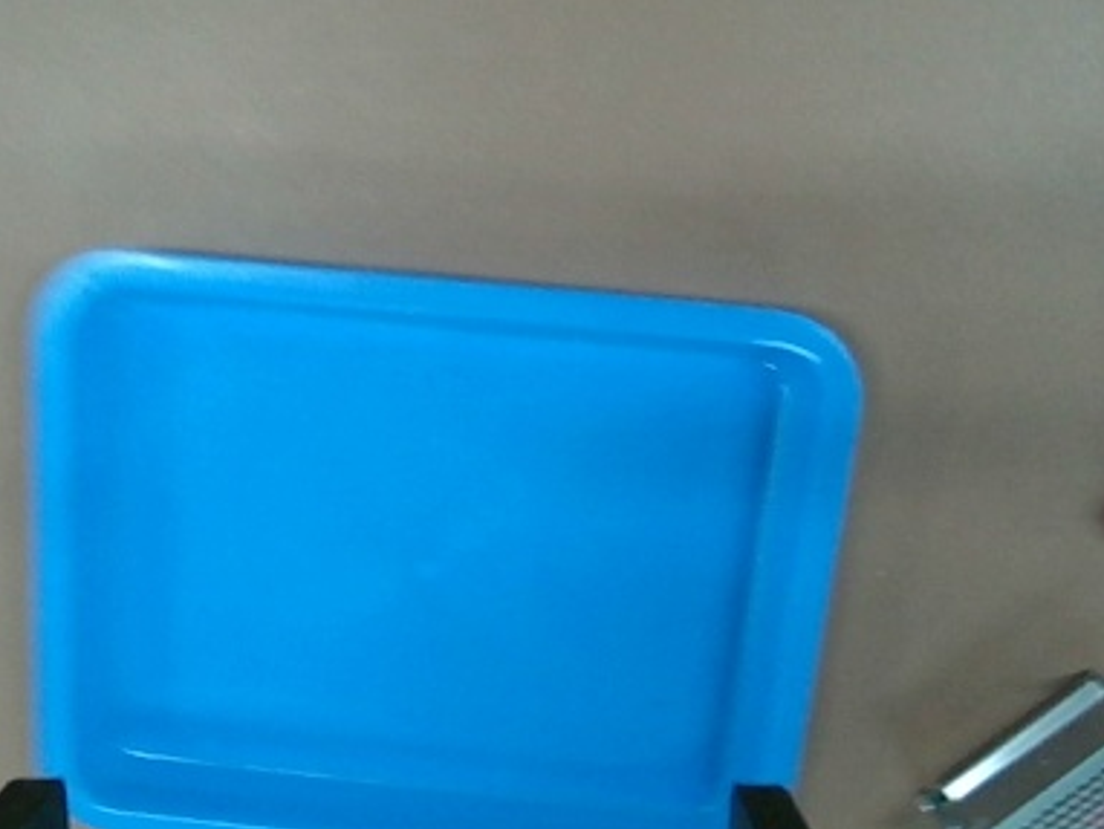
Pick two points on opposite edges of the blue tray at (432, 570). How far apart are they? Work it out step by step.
Physical span ≈ 33.8 cm
Edges: (35, 530), (822, 612)
Span in the image = √((822 - 35)² + (612 - 530)²) = 791 px
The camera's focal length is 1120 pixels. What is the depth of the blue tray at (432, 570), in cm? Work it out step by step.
Distance = focal length × physical span / span in the image = 1120 × 33.8 / 791 = 47.9 cm
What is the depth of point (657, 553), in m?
0.491
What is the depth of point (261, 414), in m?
0.484
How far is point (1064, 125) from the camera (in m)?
0.444
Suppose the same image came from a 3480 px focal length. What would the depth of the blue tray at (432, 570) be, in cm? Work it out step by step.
Distance = focal length × physical span / span in the image = 3480 × 33.8 / 791 = 148.7 cm
